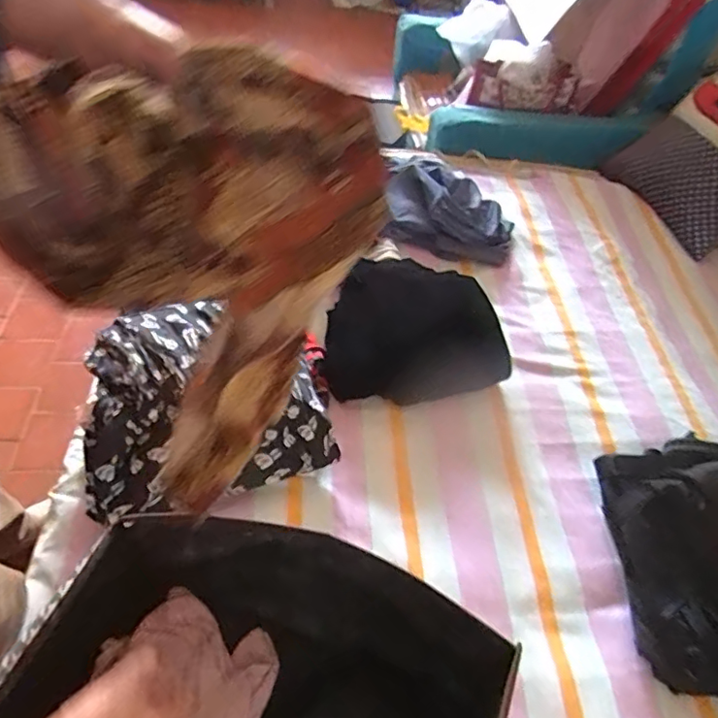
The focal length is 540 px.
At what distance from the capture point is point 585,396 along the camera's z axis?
86.9cm

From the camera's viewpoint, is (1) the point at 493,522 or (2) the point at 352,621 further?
(1) the point at 493,522

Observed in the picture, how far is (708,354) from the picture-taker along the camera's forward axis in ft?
3.11

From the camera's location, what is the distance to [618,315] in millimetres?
985

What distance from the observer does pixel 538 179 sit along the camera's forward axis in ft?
4.12

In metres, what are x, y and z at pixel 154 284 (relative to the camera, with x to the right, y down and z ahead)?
(-0.143, -0.052, 0.389)

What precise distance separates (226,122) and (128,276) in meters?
0.13

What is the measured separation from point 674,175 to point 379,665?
1.22 meters

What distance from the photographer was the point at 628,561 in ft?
2.22

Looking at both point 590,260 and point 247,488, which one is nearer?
point 247,488

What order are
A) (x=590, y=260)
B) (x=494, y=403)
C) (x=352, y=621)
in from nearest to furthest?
(x=352, y=621), (x=494, y=403), (x=590, y=260)

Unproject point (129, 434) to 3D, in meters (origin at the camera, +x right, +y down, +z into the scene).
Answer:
(-0.274, 0.090, 0.663)

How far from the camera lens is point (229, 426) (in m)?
0.49

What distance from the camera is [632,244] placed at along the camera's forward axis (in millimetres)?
1117

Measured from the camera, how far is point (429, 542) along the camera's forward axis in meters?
0.71

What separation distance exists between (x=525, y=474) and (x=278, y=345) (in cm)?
49.1

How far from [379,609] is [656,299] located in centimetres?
81.6

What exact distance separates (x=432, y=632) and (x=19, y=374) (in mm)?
1322

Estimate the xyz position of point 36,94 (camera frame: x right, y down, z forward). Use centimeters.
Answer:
(-19.3, -15.9, 33.6)

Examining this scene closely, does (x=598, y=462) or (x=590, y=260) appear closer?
(x=598, y=462)

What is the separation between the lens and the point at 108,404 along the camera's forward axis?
25.94 inches

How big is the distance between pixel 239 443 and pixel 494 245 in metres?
0.72

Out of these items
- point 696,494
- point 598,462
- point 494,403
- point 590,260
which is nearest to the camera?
point 696,494
